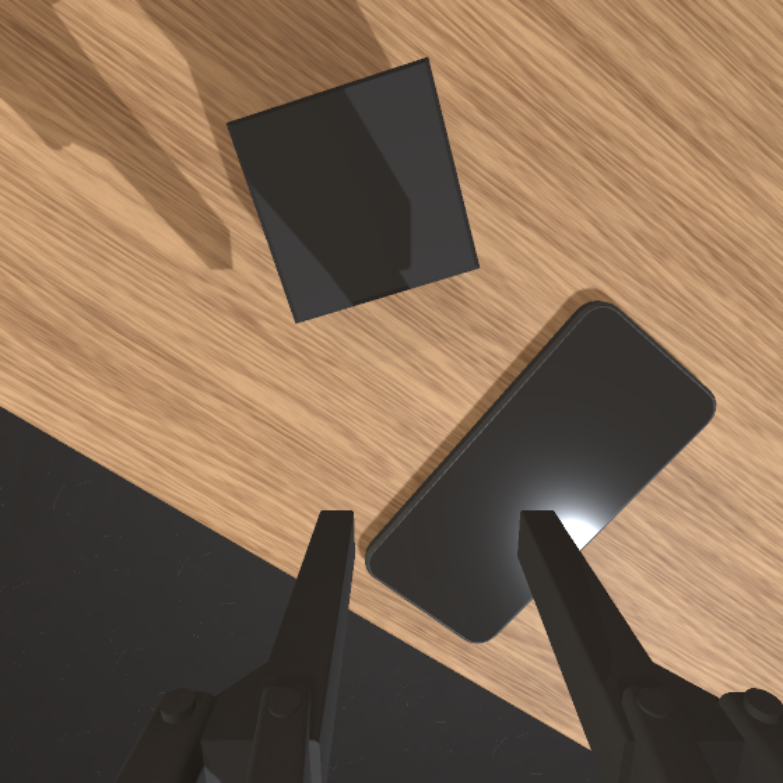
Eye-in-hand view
### Work out how much the end effector should move sideways and vertically to point at the cube at (357, 190). Give it in centimetres. Round it. Count right and up as positive.
-2, 8

### How far to the left or right of where the gripper is pointing is the phone at (540, 457) in centimetres? Round it. Use signs: + is right.
5

### Move the end effector until it points at the surface at (13, 284) — how far in each direction, sideways and vertical in centimetres? Round it. Positive means right and up.
-16, 5

